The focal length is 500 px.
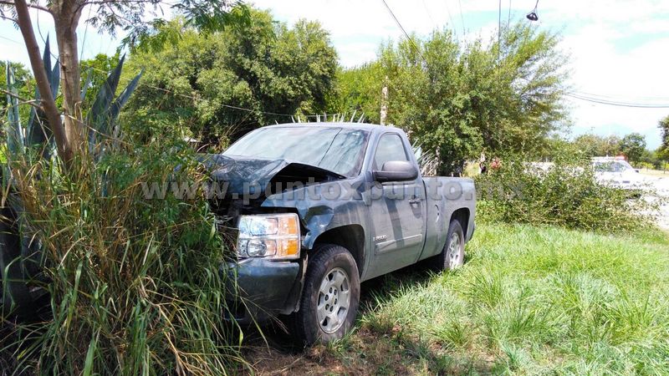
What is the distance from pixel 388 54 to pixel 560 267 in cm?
1511

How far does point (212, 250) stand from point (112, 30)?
3.41 meters

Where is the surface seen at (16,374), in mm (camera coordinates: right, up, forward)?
(-1641, -964, 2578)

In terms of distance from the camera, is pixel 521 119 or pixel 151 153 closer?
pixel 151 153

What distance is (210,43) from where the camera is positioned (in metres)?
20.8

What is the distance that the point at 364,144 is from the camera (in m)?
4.55

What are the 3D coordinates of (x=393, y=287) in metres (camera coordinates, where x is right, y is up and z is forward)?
(0.62, -1.05, 5.24)

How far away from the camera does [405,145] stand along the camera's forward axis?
533 centimetres

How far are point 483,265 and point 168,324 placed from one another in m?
4.49

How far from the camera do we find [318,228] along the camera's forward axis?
11.4 feet

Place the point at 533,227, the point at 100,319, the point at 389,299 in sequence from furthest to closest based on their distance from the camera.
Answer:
the point at 533,227 > the point at 389,299 > the point at 100,319

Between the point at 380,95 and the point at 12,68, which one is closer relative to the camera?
the point at 12,68

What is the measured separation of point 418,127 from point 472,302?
11.8m

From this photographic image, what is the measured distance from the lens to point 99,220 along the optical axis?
257 cm

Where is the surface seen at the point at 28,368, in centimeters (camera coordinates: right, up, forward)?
(-159, -94, 260)

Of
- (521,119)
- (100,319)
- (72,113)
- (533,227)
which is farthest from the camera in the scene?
(521,119)

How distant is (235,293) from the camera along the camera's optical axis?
119 inches

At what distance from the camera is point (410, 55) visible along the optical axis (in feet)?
61.0

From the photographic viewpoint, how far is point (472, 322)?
13.9 ft

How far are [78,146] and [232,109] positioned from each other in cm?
1745

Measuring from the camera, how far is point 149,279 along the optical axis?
2.62m

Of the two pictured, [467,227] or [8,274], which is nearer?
[8,274]

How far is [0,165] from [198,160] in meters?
1.03
